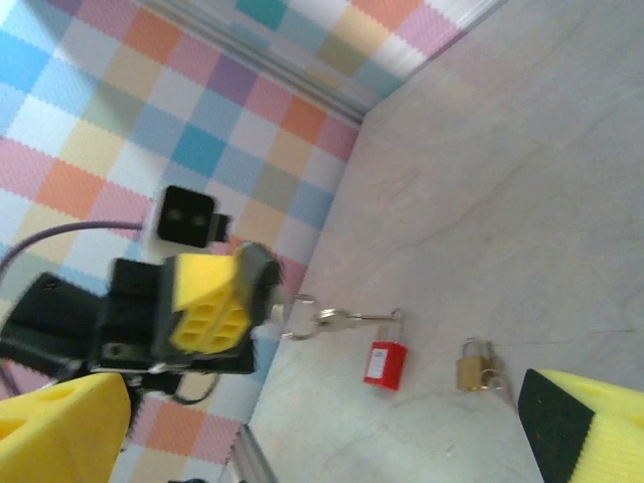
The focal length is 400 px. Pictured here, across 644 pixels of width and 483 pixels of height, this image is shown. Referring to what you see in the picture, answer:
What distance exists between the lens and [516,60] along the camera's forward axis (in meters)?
0.446

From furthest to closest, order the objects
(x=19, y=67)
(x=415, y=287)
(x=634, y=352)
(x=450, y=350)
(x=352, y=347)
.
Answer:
(x=19, y=67) → (x=352, y=347) → (x=415, y=287) → (x=450, y=350) → (x=634, y=352)

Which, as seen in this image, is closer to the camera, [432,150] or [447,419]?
[447,419]

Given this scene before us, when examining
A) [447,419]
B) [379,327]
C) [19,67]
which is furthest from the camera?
[19,67]

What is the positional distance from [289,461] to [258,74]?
2.473ft

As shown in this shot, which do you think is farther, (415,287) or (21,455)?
(415,287)

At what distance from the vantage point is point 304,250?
0.875 meters

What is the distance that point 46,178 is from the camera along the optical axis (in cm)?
71.5

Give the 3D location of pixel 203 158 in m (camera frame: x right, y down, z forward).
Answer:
(-0.234, -0.174, 0.815)

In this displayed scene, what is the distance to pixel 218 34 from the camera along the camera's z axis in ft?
2.698

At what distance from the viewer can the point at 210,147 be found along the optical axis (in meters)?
0.822

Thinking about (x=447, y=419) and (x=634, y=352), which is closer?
(x=634, y=352)

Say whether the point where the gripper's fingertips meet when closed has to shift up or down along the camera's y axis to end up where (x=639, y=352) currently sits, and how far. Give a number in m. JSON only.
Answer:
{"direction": "down", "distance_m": 0.027}

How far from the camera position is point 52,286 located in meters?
0.287

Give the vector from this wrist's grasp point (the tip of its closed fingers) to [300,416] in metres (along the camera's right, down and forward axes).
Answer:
(-0.026, 0.217, 0.481)

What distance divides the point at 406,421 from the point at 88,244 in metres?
0.645

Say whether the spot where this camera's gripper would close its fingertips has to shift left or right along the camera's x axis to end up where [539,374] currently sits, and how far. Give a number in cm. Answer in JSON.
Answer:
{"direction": "right", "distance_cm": 4.7}

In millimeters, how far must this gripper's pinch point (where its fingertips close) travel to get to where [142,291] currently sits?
193

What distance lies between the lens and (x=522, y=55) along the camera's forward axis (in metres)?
0.440

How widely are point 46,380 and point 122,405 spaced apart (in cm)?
76.1

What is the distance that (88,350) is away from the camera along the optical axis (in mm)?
283

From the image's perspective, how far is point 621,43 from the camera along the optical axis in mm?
323

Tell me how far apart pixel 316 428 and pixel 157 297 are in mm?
349

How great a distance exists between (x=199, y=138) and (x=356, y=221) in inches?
15.09

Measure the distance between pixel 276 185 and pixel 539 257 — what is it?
2.069ft

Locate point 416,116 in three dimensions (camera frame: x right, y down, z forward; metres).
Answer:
(0.160, -0.205, 0.639)

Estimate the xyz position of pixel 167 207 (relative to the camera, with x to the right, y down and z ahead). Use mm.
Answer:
(-105, -25, 277)
